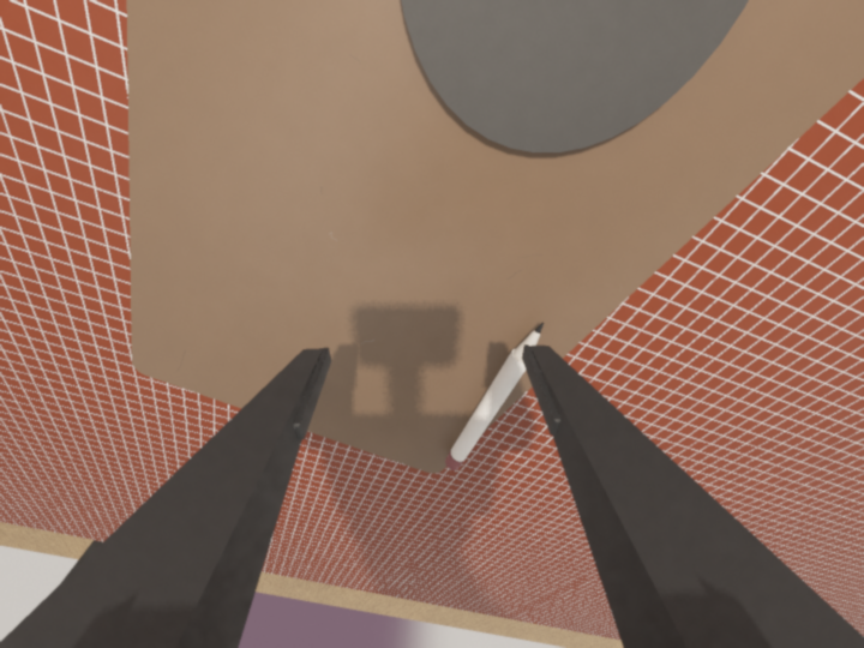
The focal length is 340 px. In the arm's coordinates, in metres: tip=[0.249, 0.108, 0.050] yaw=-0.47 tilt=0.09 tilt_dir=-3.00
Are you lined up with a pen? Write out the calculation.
Pen: at (491, 402)
Where the gripper would land: (434, 275)
Gap right in the picture ≈ 0.032 m
Gap up in the picture ≈ -0.074 m
Picture right, in the arm's axes = (cos(yaw), sin(yaw)) = (cos(-0.47), sin(-0.47)) = (0.892, -0.453)
Picture up, in the arm's axes = (-sin(yaw), cos(yaw)) = (0.453, 0.892)
Move = gap right × picture right + gap up × picture up = 0.032 × (0.892, -0.453) + (-0.074) × (0.453, 0.892) = (-0.005, -0.081) m
Goal = tip + move = (0.249, 0.108) + (-0.005, -0.081) = (0.244, 0.027) m
Distance to move = √((-0.005)² + (-0.081)²) = 0.081 m
Lined up (within 0.02 m)? 0.081 ≥ 0.02, so no
